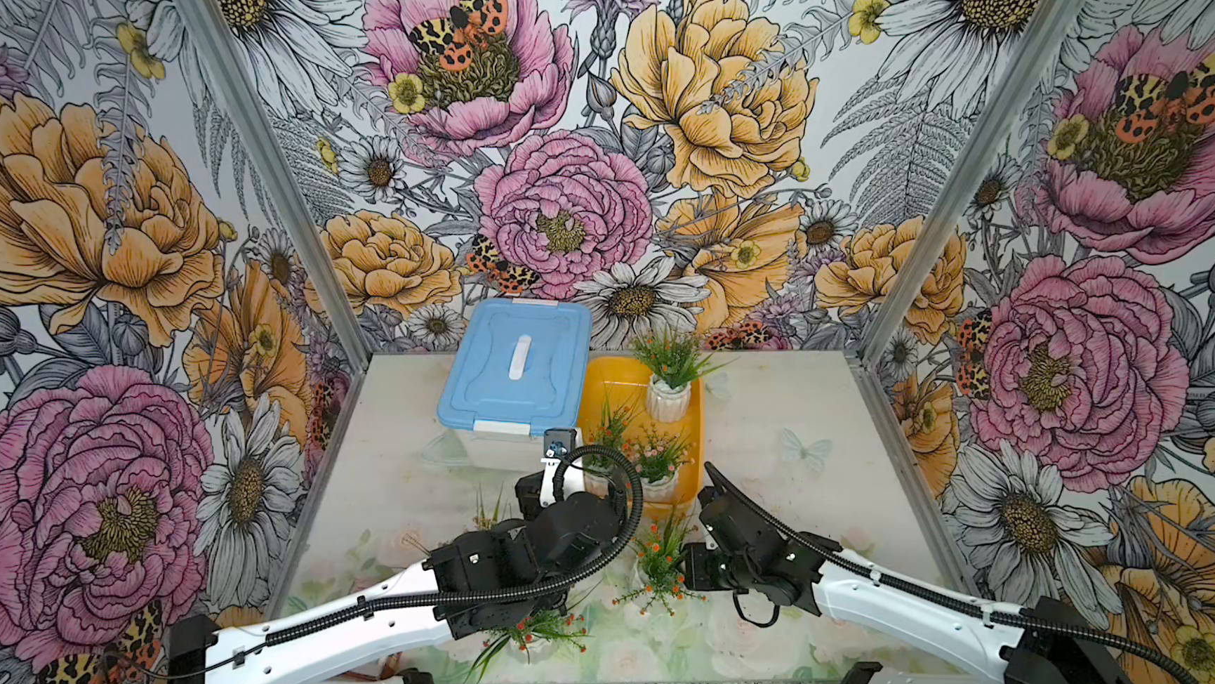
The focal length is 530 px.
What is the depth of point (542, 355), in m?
0.992
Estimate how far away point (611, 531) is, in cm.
49.9
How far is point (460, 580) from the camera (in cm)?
47.7
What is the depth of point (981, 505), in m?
0.933
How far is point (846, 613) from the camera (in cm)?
56.1
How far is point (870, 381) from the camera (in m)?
1.257
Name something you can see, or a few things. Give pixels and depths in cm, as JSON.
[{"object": "blue lid storage box", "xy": [518, 368], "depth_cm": 96.8}]
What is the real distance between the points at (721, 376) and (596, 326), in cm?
30.6
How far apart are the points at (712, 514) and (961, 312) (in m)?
0.678
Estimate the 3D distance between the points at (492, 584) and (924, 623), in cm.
39.8
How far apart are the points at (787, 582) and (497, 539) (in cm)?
33.0
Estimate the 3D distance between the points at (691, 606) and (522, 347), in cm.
54.3
